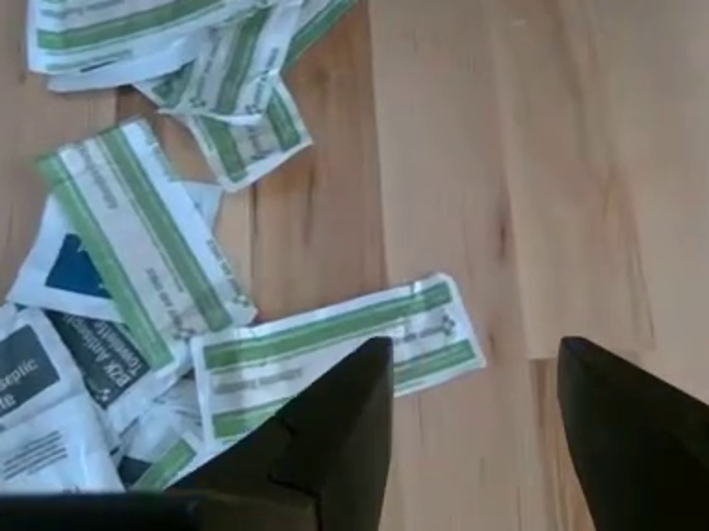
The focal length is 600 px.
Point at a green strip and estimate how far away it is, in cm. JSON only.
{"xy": [227, 357], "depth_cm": 18.5}
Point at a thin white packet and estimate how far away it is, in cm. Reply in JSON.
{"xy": [0, 374], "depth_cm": 17.7}
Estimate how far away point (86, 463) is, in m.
0.170
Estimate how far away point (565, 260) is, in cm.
20.6
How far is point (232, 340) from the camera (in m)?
0.186
